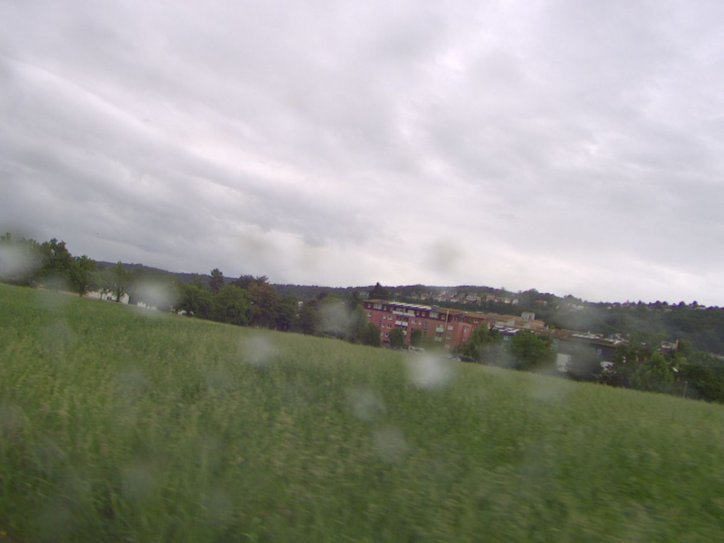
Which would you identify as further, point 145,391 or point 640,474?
point 145,391

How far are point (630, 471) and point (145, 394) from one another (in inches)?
205

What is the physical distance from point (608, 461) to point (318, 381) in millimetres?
5175

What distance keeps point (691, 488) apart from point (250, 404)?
4.46m

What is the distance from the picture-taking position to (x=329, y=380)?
10.2 meters

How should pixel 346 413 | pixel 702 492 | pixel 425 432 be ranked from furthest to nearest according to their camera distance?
pixel 346 413
pixel 425 432
pixel 702 492

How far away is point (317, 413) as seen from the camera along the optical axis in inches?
275

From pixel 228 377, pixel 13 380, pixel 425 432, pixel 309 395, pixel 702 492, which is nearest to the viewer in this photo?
pixel 13 380

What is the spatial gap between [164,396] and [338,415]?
2.19 m

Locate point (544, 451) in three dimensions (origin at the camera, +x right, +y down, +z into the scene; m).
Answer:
(1.88, 1.82, 6.21)

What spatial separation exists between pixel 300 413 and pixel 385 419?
42.5 inches

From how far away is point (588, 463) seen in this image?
6274 mm

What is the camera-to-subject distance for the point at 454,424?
7.42 meters

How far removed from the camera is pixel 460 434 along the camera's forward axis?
23.4 ft

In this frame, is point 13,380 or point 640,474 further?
point 640,474

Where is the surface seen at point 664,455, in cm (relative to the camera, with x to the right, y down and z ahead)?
(337, 201, 691)

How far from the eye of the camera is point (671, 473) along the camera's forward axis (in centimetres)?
541

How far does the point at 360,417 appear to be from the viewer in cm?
669

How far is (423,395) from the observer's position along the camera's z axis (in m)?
9.29

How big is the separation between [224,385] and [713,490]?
534 centimetres

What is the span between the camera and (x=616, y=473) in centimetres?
626

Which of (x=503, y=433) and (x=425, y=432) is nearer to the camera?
(x=503, y=433)

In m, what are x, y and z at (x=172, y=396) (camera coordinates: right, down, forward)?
(-2.27, 1.44, 6.58)
